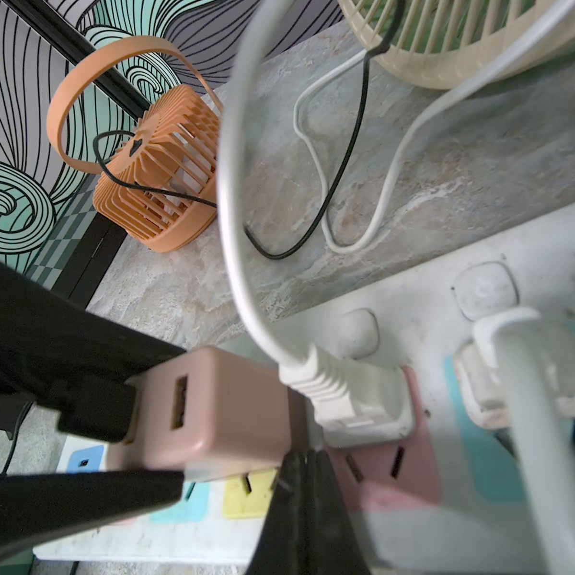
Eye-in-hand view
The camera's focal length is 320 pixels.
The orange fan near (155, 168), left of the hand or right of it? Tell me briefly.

Left, as far as I can tell.

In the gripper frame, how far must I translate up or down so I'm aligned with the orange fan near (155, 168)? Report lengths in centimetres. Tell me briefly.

Target offset 4.9cm up.

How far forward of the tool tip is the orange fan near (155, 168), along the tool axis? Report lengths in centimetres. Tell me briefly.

The orange fan near (155, 168) is 21.2cm ahead.

